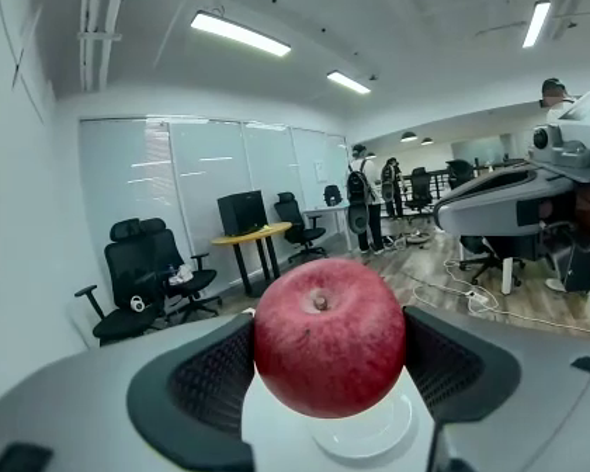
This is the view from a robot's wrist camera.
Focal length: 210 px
What's the range from the camera to pixel <367, 17>?
Answer:
2.17 meters.
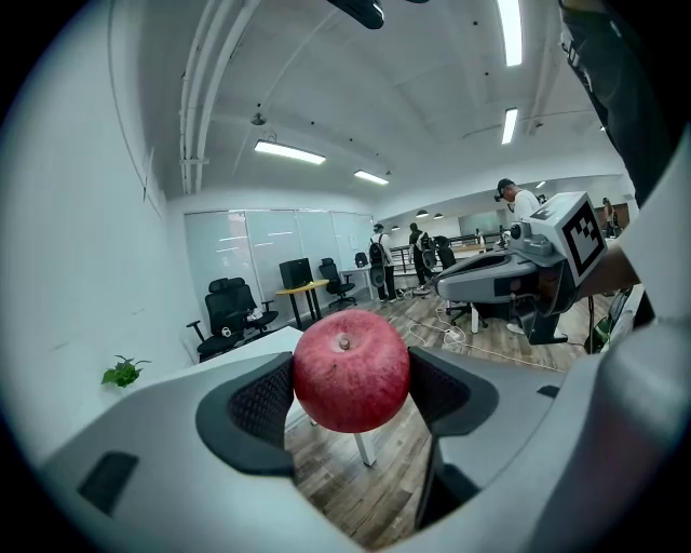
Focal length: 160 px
What's the range from the camera to pixel <357, 233>?
Answer:
4.90 meters.
